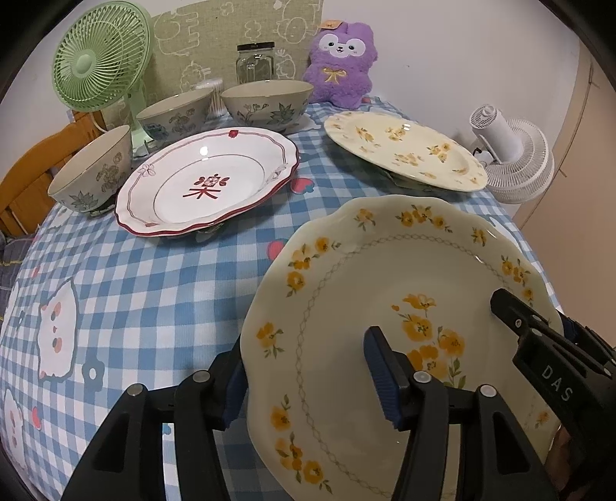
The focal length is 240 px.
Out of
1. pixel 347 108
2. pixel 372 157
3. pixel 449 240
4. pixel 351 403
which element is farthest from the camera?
pixel 347 108

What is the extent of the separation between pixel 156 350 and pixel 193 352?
2.8 cm

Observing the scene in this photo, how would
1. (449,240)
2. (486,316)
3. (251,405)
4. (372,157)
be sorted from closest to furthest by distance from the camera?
(251,405)
(486,316)
(449,240)
(372,157)

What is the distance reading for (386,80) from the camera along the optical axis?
0.43 m

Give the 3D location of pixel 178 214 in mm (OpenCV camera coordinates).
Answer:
(-118, -49, 183)

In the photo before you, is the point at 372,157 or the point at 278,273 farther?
the point at 372,157

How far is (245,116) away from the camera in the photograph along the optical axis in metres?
0.24

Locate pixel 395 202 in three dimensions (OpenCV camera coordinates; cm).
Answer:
(5.9, -4.7, 15.3)

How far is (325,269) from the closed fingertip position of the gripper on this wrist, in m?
0.04

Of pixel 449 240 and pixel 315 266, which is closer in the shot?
pixel 315 266

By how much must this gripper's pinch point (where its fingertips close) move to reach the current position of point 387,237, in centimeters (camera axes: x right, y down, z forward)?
(5.2, -5.6, 2.3)

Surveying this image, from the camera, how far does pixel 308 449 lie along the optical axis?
0.08m

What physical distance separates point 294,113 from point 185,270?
0.750 feet

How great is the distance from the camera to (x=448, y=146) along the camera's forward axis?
260 millimetres

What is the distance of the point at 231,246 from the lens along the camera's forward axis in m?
0.17

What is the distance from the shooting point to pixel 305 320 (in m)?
0.12

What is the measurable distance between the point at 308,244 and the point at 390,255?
2.30 inches

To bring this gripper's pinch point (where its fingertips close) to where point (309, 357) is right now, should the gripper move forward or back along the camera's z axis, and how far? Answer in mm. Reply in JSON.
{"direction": "back", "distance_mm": 20}

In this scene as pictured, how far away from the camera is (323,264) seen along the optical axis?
135 mm

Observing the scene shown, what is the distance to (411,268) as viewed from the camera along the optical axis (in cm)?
15.1

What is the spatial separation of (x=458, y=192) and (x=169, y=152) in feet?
1.11

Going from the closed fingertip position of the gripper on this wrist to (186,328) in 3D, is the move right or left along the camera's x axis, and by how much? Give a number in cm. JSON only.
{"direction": "left", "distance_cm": 7.8}

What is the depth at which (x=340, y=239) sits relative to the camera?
0.467 ft

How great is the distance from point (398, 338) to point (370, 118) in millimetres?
302

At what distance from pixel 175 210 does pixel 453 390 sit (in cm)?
23.4

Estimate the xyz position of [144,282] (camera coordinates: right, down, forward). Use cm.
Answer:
(-12.7, 1.0, 14.8)
